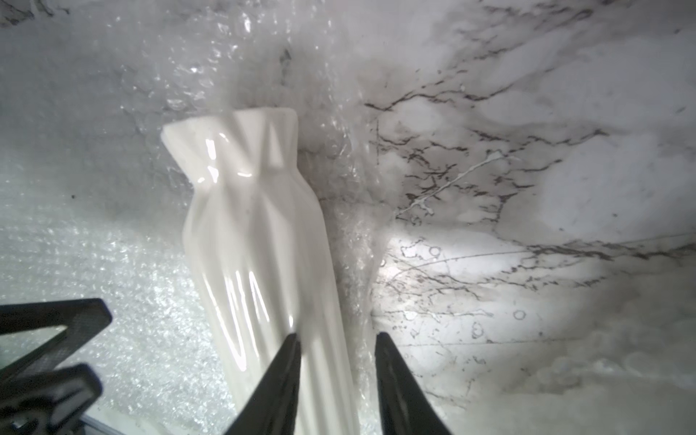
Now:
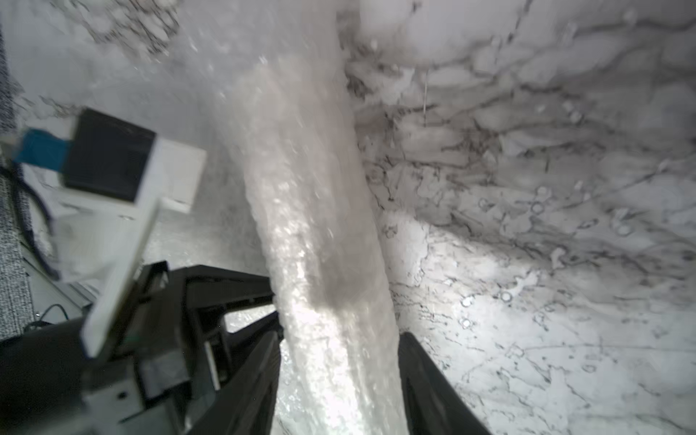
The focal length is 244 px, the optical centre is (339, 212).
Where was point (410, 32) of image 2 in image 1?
[195, 89]
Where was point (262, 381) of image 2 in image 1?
on the gripper
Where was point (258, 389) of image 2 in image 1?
on the gripper
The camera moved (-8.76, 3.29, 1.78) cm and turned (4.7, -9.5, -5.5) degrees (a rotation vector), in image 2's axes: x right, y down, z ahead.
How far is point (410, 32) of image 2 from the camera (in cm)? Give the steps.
Match in image 1: (195, 89)
Lens distortion: small, but non-square pixels can throw off triangulation
Depth by eye ~ 13.0 cm
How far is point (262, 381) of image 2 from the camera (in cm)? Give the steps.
Match in image 1: it moves with the camera, so can't triangulate
Depth by eye ~ 7.7 cm
